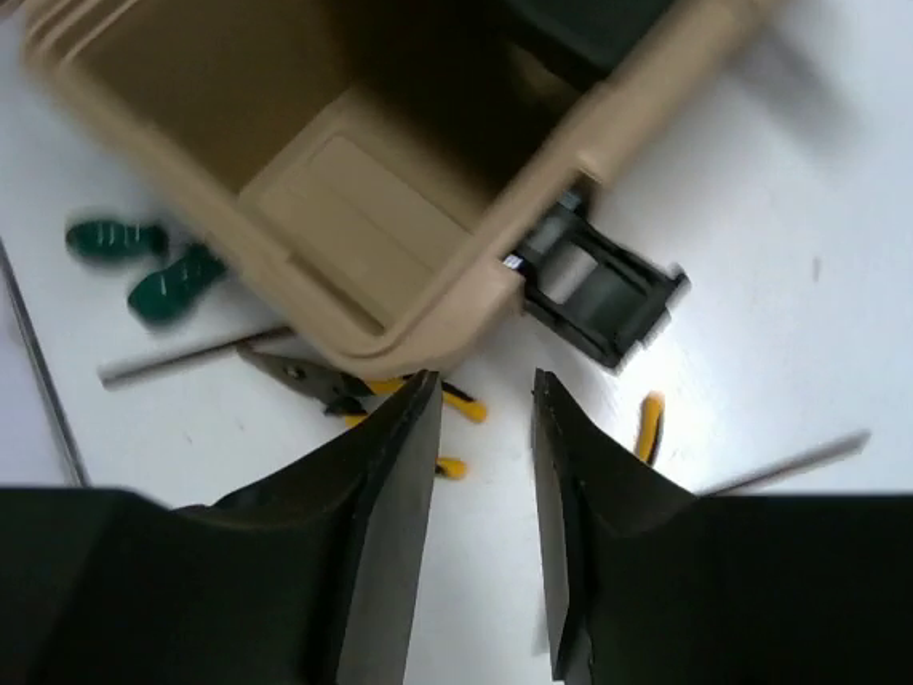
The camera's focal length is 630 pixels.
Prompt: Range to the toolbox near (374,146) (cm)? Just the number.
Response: 44.5

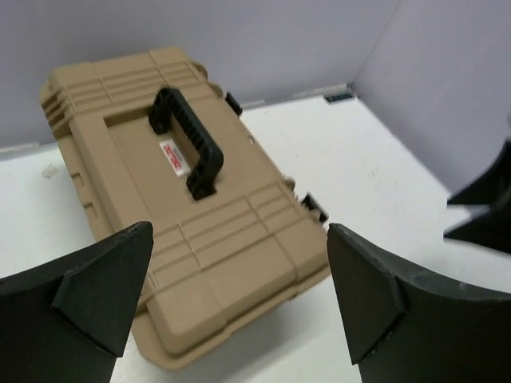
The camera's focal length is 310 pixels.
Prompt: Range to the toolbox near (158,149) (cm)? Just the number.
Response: 40.1

